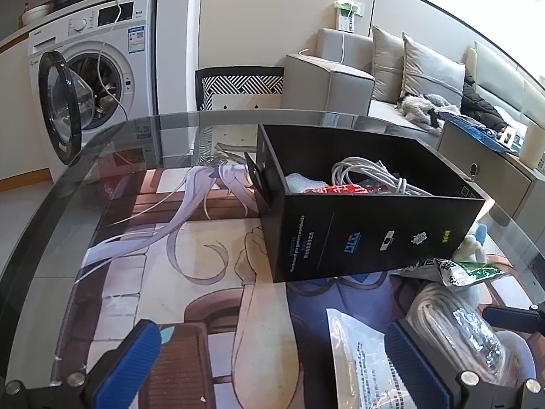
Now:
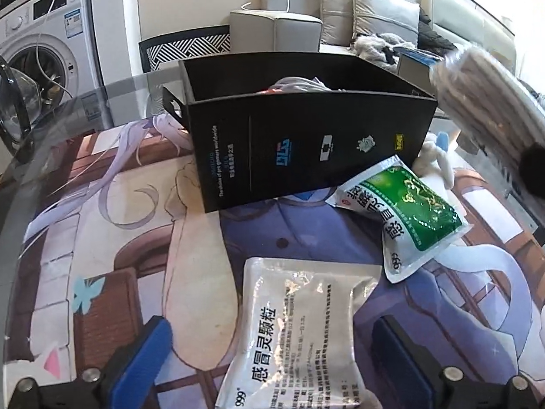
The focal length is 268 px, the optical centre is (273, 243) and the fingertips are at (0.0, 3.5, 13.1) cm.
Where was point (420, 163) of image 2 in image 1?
[460, 254]
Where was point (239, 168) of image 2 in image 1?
[313, 252]
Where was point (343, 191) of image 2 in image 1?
[392, 278]
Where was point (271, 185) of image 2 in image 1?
[334, 267]
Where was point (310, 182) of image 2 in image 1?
[365, 265]
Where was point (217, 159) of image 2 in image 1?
[297, 242]
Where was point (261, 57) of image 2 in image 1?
[333, 132]
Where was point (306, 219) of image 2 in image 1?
[360, 301]
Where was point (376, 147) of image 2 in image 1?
[427, 240]
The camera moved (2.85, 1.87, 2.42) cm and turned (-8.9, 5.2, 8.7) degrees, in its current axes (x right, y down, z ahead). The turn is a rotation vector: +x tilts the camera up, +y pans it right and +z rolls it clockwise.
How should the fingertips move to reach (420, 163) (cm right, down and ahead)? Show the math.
Same point in image 1: (460, 254)
Lens distortion: too large to triangulate
Depth by eye ≈ 18.7 cm
Right of the camera ≈ 12.0 cm
Down from the camera ≈ -6.5 cm
From the fingertips = (right, down, depth) - fingertips = (12.0, -6.5, 18.7) - (0.0, 3.5, 13.1) = (12.0, -10.0, 5.6) cm
Would the fingertips close on that exact spot? no
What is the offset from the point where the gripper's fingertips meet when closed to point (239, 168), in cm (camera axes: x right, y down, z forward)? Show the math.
Same point in image 1: (313, 252)
Lens distortion: small
Corrected for the turn = (313, 252) rotated by (8.9, -5.2, -8.7) degrees = (286, 206)
Disparity in x = 286 - 239 = 47 px
Pixels from centre = 286 - 273 = 13 px
Depth = (focal length · move right - pixels from centre · move ahead) / disparity = (268 · 2.85 - 13 · 2.42) / 47 = (763.8 - 31.46) / 47 = 732.34 / 47 = 15.6 cm
Right of the camera ≈ -2.1 cm
Down from the camera ≈ -4.5 cm
From the fingertips = (right, down, depth) - fingertips = (-2.1, -4.5, 15.6) - (0.0, 3.5, 13.1) = (-2.1, -8.0, 2.5) cm
Would the fingertips close on that exact spot? no
